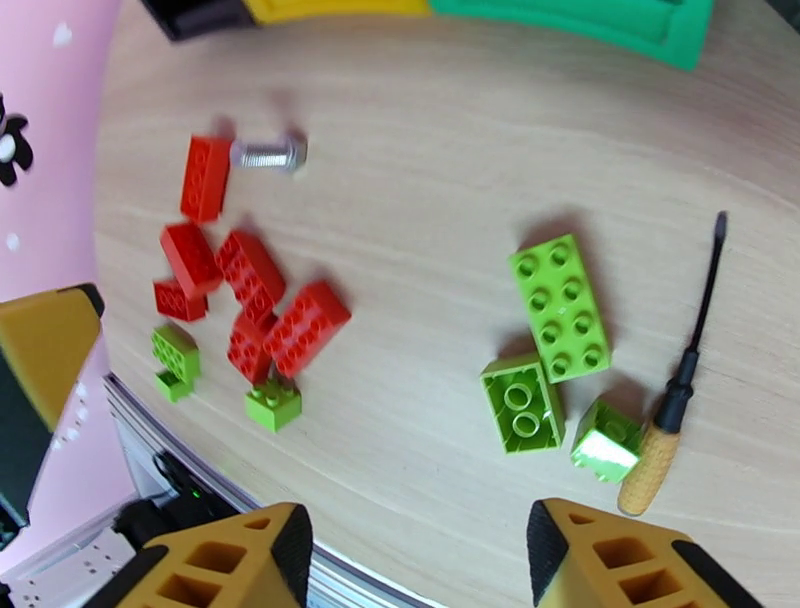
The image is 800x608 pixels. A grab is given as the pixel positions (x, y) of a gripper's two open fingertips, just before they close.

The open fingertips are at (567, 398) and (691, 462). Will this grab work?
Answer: Yes

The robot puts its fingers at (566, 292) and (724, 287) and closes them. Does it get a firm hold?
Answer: No

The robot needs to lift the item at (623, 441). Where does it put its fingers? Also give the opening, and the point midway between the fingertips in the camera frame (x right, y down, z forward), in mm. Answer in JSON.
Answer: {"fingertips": [[646, 380], [707, 397]], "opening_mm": 37, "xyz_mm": [131, 37, 176]}

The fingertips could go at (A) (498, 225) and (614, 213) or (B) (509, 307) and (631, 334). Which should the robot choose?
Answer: B

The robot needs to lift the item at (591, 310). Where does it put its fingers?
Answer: [[471, 363], [627, 325]]

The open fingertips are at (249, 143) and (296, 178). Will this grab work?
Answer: Yes

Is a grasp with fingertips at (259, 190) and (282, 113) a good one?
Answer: Yes

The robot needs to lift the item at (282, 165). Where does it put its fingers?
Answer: [[263, 189], [285, 117]]

